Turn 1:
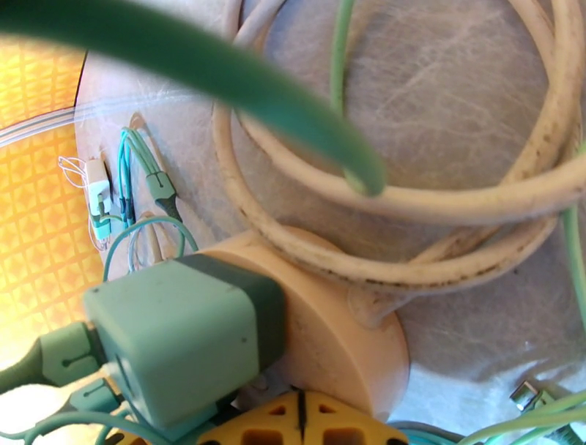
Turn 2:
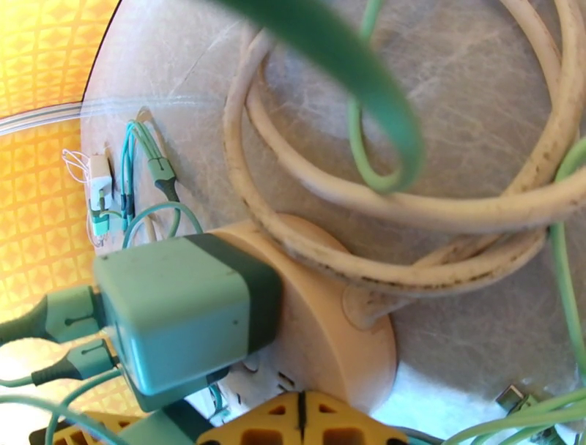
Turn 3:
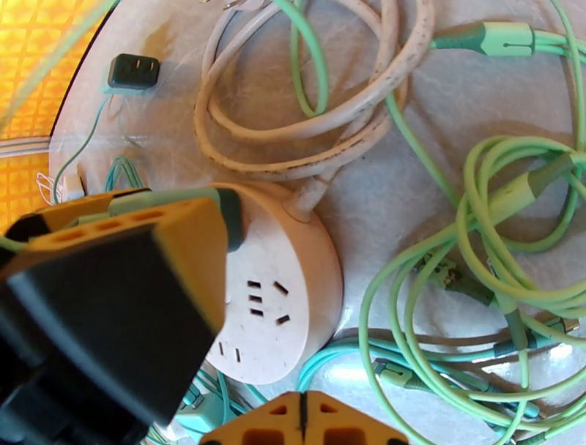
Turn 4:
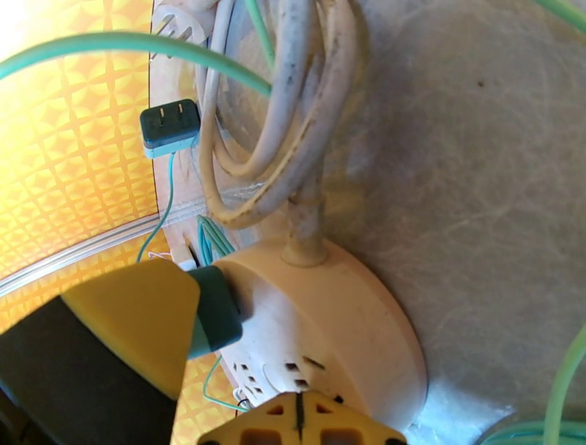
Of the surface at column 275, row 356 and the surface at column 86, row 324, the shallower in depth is the surface at column 86, row 324.
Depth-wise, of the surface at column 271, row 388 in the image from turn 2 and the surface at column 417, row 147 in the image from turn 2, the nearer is the surface at column 417, row 147 in the image from turn 2.
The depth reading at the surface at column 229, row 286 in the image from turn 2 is 3 inches.
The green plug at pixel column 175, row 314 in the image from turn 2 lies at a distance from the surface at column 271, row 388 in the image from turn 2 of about 2 inches.
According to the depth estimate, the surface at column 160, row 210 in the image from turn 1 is 8 inches from the camera.
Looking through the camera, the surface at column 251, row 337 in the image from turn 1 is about 3 inches away.
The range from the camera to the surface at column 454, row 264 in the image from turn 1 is 2 inches.
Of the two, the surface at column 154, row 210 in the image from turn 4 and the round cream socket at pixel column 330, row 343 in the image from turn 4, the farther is the surface at column 154, row 210 in the image from turn 4.
